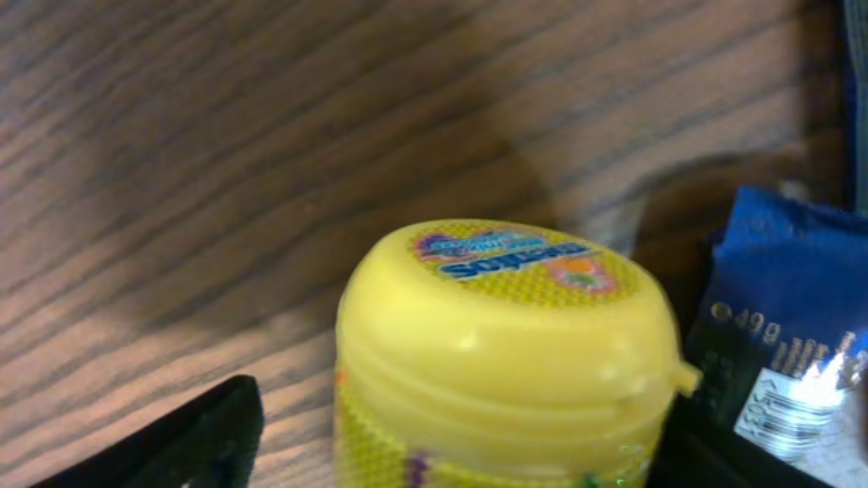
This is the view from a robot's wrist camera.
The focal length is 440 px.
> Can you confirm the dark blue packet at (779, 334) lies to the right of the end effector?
Yes.
